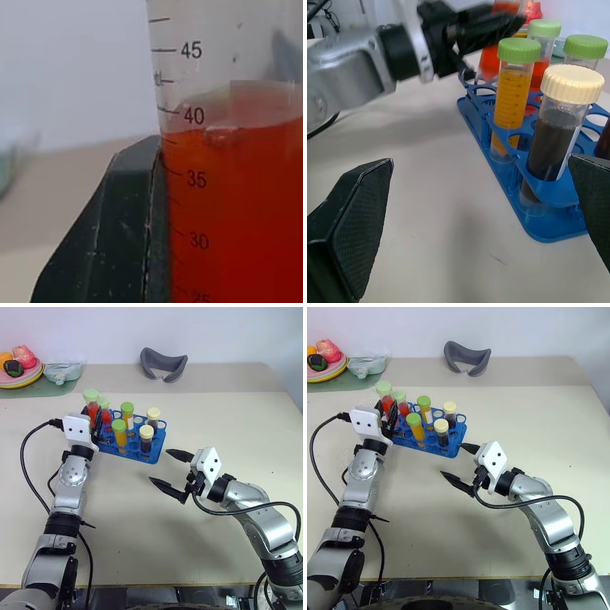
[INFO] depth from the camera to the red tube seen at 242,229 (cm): 8.0
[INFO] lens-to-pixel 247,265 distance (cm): 8.1
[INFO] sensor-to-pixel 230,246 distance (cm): 8.1
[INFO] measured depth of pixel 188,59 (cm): 7.8
